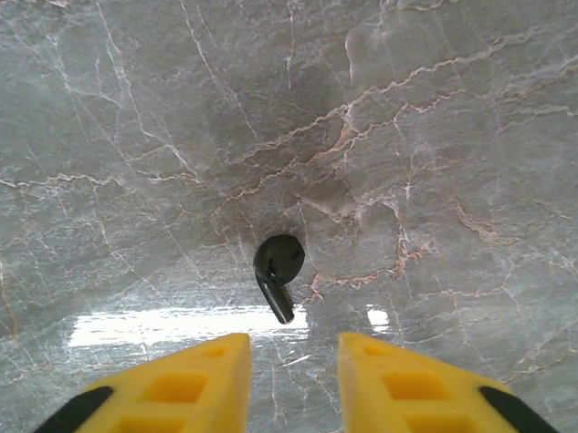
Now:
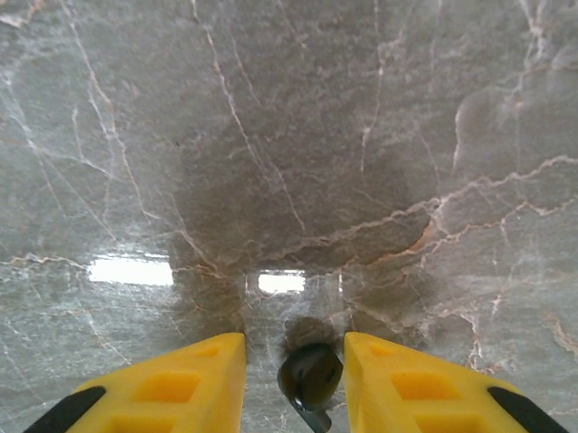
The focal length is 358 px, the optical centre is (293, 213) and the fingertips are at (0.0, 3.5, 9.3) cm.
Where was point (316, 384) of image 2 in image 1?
[283, 263]
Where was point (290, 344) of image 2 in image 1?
[257, 240]
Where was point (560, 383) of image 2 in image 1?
[475, 262]
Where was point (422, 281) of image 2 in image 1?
[348, 173]
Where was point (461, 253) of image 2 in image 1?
[372, 148]
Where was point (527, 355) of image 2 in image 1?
[443, 236]
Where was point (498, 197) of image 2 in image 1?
[386, 101]
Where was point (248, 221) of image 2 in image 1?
[216, 134]
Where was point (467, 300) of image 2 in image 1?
[385, 188]
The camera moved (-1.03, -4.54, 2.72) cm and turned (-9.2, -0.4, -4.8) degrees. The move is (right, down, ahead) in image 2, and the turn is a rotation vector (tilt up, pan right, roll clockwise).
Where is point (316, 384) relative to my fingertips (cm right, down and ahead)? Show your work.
In image 1: (283, 263)
Lens distortion: small
Without the rotation = (283, 263) rotated by (9.2, 0.4, 4.8) degrees = (284, 204)
Disparity in y = 204 − 384 = -180 px
Pixels from centre = 204 − 213 = -9 px
Depth = (focal length × move down − pixels from centre × move ahead) ÷ disparity = (358 × (-4.54) − (-9) × 2.72) ÷ (-180) = (-1625.32 − (-24.48)) ÷ (-180) = -1600.84 ÷ (-180) = 8.9 cm
Right of the camera = (x − centre x) × depth ÷ focal length = (316 − 293) × 8.9 ÷ 358 = 0.6 cm
Down from the camera = (y − centre y) × depth ÷ focal length = (384 − 213) × 8.9 ÷ 358 = 4.3 cm
From the fingertips = (right, down, depth) − fingertips = (0.6, 4.3, 8.9) − (0.0, 3.5, 9.3) = (0.6, 0.8, -0.4) cm
Would the fingertips close on that exact spot? yes
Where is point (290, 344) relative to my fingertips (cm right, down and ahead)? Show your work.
In image 1: (257, 240)
Lens distortion: small
Without the rotation = (257, 240) rotated by (9.2, 0.4, 4.8) degrees = (260, 179)
Disparity in y = 179 − 344 = -165 px
Pixels from centre = 179 − 213 = -34 px
Depth = (focal length × move down − pixels from centre × move ahead) ÷ disparity = (358 × (-4.54) − (-34) × 2.72) ÷ (-165) = (-1625.32 − (-92.48)) ÷ (-165) = -1532.84 ÷ (-165) = 9.3 cm
Right of the camera = (x − centre x) × depth ÷ focal length = (290 − 293) × 9.3 ÷ 358 = -0.1 cm
Down from the camera = (y − centre y) × depth ÷ focal length = (344 − 213) × 9.3 ÷ 358 = 3.4 cm
From the fingertips = (right, down, depth) − fingertips = (-0.1, 3.4, 9.3) − (0.0, 3.5, 9.3) = (-0.1, -0.1, 0.0) cm
Would the fingertips close on that exact spot? yes
